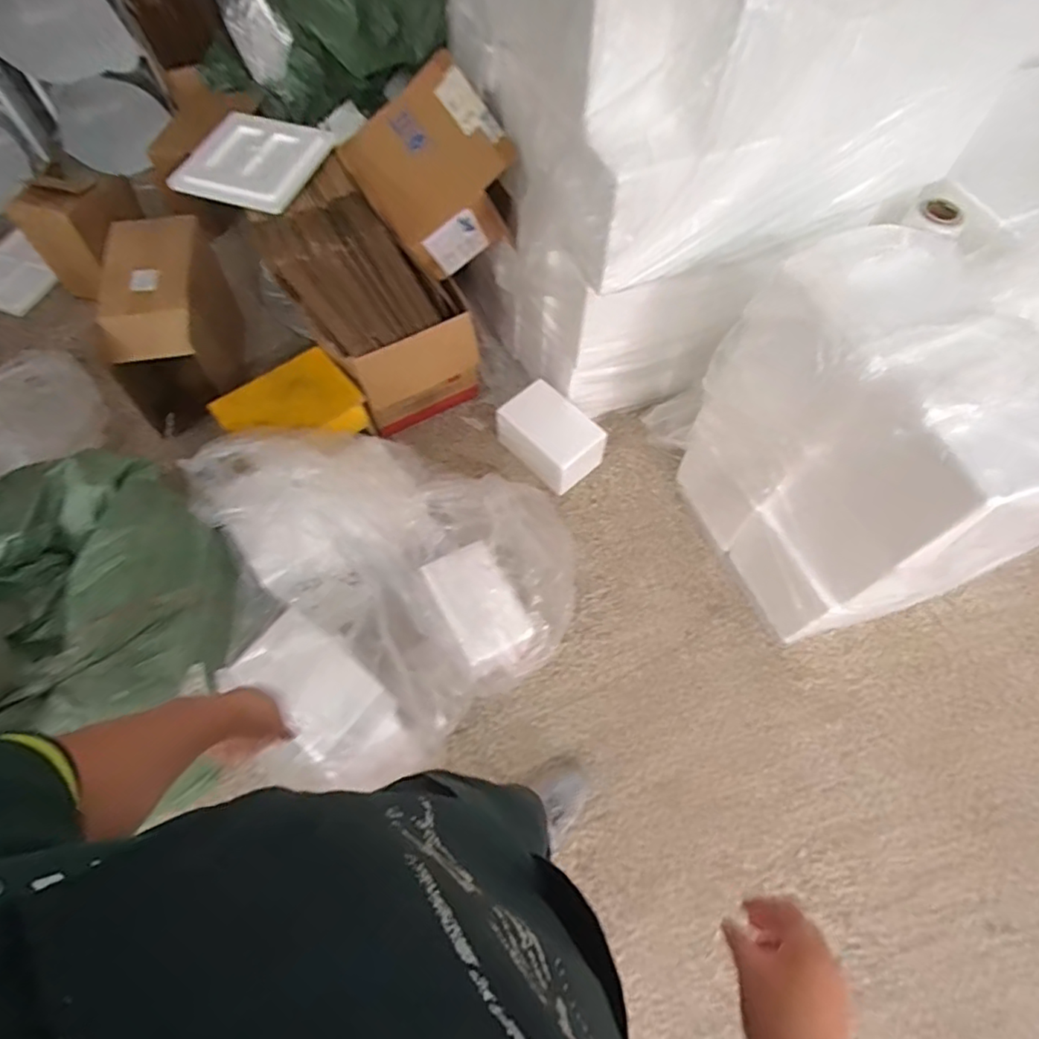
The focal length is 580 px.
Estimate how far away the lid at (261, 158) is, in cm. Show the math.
Endpoints: (166, 182), (333, 137)
Physical size ~ 35.1 cm
Apparent size = sqrt((333 - 166)**2 + (182 - 137)**2) = 173 px
Distance = focal length * physical size / apparent size = 580 * 35.1 / 173 = 117.7 cm
